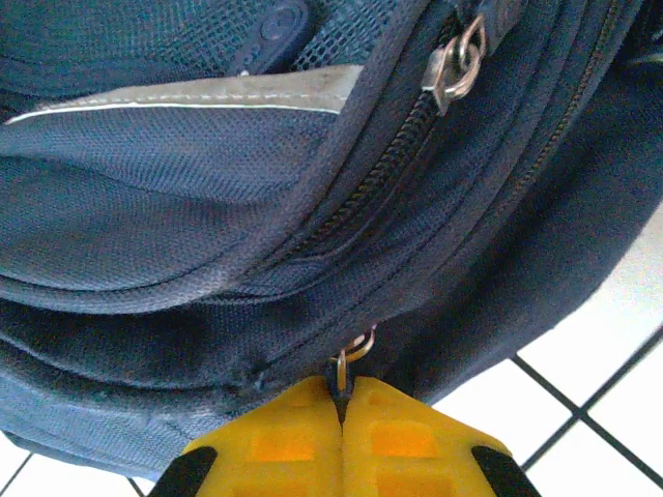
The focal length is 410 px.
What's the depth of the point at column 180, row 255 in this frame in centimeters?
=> around 6.9 centimetres
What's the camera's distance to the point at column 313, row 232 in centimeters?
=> around 6.8 centimetres
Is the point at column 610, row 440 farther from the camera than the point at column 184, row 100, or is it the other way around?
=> the point at column 610, row 440
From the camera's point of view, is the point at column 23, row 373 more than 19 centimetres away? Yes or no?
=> no
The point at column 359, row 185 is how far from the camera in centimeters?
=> around 6.8 centimetres
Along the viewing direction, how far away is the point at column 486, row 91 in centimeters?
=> around 7.8 centimetres
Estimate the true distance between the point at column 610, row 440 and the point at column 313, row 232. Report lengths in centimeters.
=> around 17.4 centimetres
